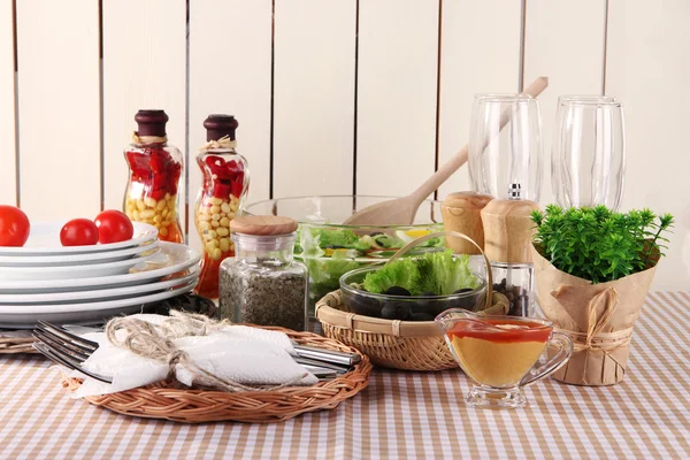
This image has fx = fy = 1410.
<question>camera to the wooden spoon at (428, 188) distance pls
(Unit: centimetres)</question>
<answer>116.6 cm from the camera.</answer>
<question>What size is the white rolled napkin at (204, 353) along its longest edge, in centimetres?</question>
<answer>close to 14.7 cm</answer>
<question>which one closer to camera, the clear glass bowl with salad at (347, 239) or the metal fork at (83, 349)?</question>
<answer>That would be the metal fork.</answer>
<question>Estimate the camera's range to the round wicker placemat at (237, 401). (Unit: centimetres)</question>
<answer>It's about 87.5 cm away.</answer>
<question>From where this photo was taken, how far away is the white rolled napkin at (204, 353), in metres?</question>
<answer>Looks like 0.906 m.</answer>
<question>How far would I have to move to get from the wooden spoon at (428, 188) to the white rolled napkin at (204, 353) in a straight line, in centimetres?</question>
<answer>Straight line: 32.5 cm.</answer>
